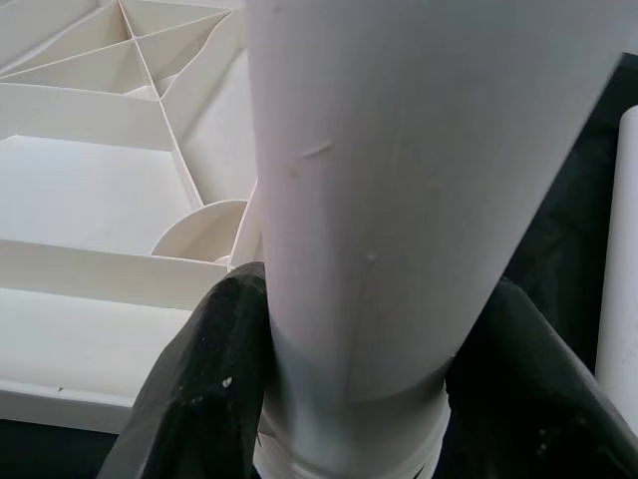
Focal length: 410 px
Along the viewing direction, how far away is the spot at column 158, row 56? Reply in plain English.
The depth at the spot at column 158, row 56 is 26.6 cm.

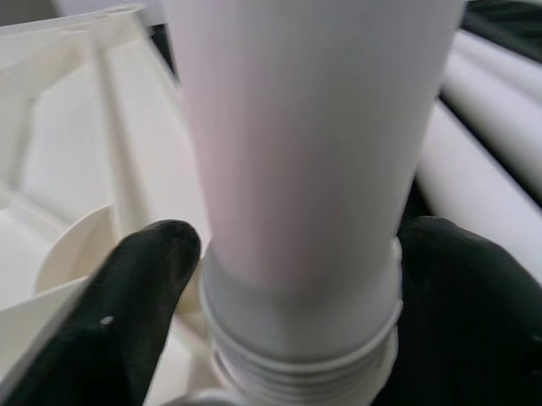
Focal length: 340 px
Along the viewing direction, how far away is the spot at column 343, row 109? Reply in plain English.
The depth at the spot at column 343, row 109 is 4.0 cm.

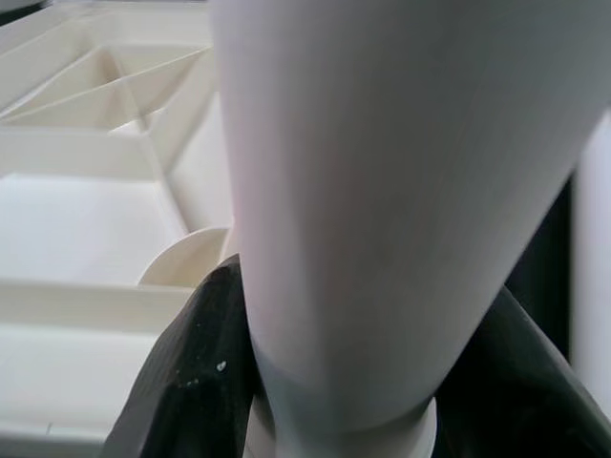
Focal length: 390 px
Along the viewing direction, how far away is the spot at column 254, row 358? Reply in plain English.
The depth at the spot at column 254, row 358 is 6.3 cm.

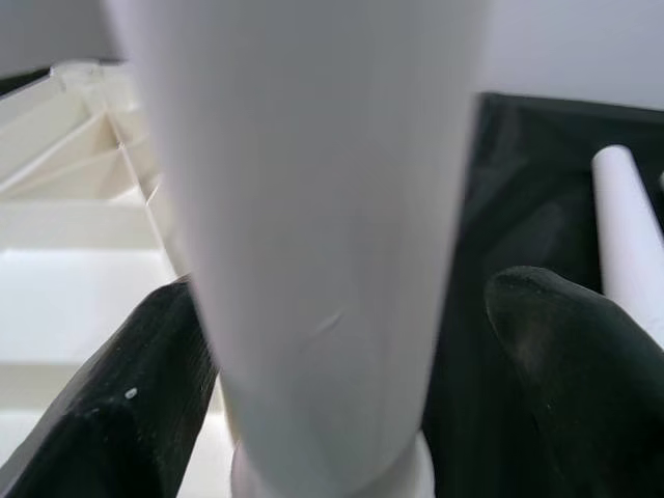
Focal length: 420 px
Along the viewing direction, how far away is the spot at column 613, row 306? Reply in plain English.
The depth at the spot at column 613, row 306 is 7.2 cm.

